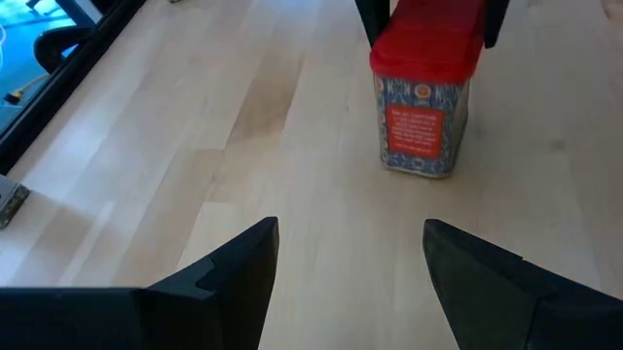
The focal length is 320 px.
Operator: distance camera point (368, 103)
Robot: Somewhere near 9.6 in.
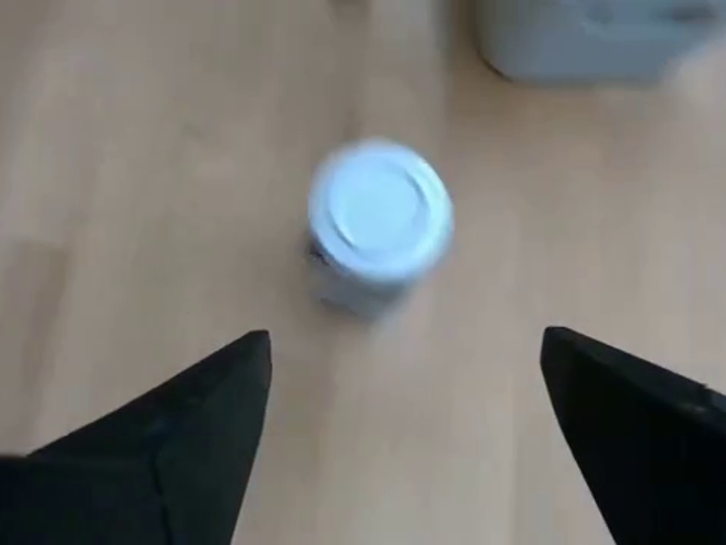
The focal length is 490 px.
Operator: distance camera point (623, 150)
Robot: Somewhere near 11.3 in.
